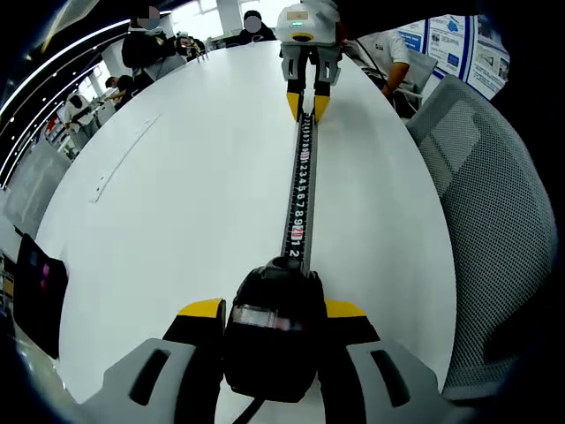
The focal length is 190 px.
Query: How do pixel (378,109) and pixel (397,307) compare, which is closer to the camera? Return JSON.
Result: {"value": "pixel (397,307)"}
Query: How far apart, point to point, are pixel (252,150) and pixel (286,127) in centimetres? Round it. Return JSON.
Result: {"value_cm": 7}
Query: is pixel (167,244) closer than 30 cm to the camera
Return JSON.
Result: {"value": true}
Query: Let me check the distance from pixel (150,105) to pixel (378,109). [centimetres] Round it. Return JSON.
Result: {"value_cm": 73}
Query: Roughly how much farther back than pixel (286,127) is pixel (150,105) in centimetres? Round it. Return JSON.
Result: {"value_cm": 21}
